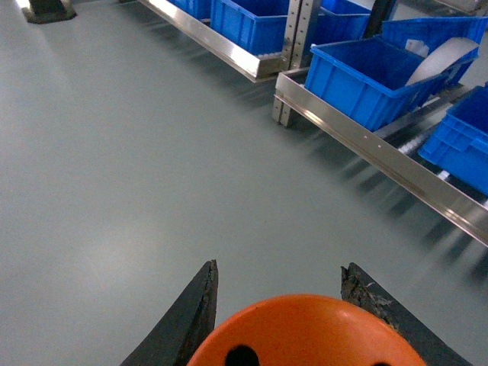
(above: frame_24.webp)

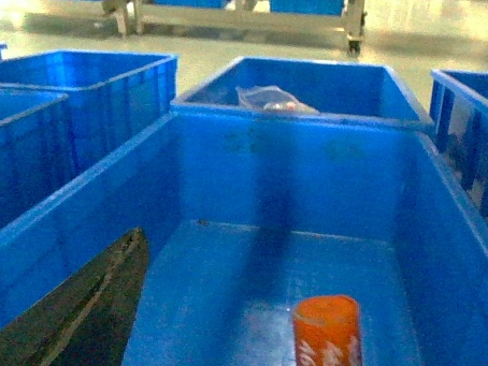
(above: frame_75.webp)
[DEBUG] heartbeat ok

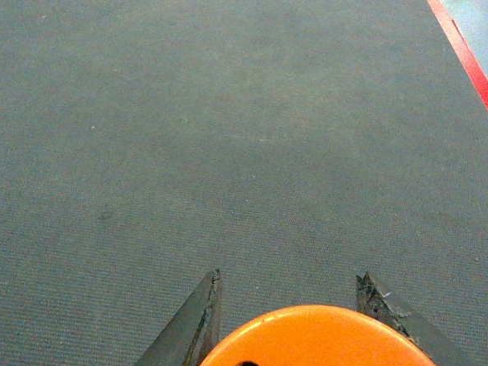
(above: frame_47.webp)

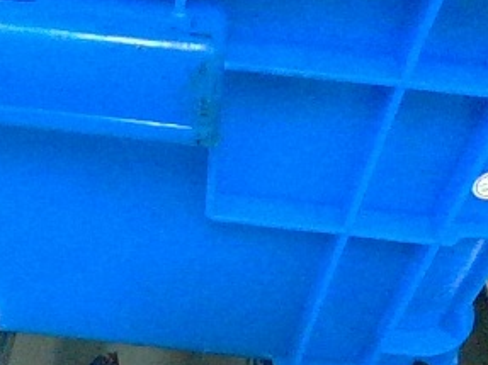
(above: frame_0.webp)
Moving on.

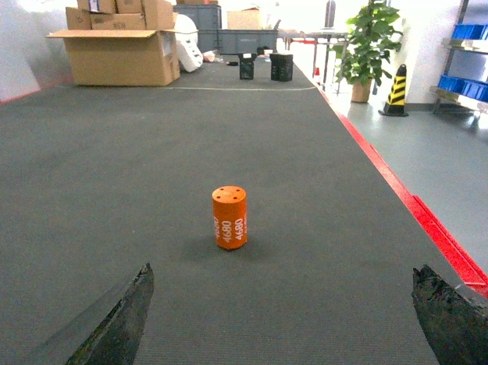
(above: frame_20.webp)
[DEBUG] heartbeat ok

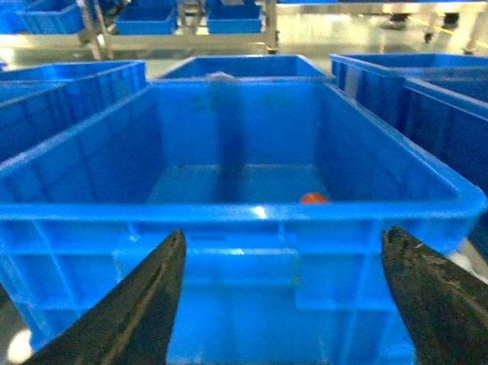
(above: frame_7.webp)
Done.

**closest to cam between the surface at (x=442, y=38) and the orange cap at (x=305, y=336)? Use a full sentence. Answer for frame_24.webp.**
Depth-wise, of the surface at (x=442, y=38) and the orange cap at (x=305, y=336), the nearer is the orange cap at (x=305, y=336).

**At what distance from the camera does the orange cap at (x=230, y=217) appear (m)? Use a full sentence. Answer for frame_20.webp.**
The distance from the camera to the orange cap at (x=230, y=217) comes out to 0.402 metres.

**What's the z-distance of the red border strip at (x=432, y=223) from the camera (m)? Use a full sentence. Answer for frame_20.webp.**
The range from the camera to the red border strip at (x=432, y=223) is 0.474 metres.

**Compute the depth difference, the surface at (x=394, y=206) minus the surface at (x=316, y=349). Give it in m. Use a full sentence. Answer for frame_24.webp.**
Subtracting the depth of the surface at (x=316, y=349) from that of the surface at (x=394, y=206) gives 1.260 metres.

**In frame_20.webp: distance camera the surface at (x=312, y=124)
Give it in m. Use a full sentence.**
The surface at (x=312, y=124) is at a depth of 0.971 metres.

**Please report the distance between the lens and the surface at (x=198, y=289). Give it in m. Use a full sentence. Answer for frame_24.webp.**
The distance between the lens and the surface at (x=198, y=289) is 0.093 metres.

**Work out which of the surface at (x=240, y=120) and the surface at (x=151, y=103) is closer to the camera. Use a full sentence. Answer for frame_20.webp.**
Of the surface at (x=240, y=120) and the surface at (x=151, y=103), the camera is closer to the surface at (x=240, y=120).

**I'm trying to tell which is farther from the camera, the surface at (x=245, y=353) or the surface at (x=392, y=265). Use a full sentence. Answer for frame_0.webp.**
Of the surface at (x=245, y=353) and the surface at (x=392, y=265), the one with the larger depth is the surface at (x=245, y=353).

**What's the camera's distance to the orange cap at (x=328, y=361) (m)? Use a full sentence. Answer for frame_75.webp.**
Seen from the camera, the orange cap at (x=328, y=361) lies at a depth of 0.232 metres.

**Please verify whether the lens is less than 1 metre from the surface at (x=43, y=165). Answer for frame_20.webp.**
yes

